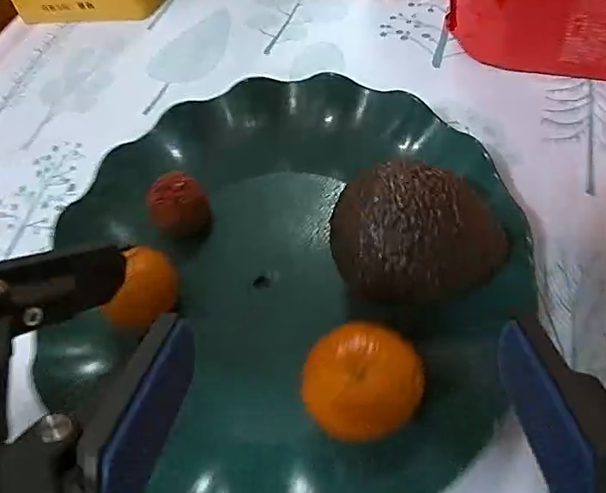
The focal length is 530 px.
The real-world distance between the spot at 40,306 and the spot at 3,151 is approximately 30.3 cm.
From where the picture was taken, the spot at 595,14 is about 22.7 cm away.
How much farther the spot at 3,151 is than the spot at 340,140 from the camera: 8.3 cm.
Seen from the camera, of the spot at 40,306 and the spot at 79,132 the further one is the spot at 79,132.
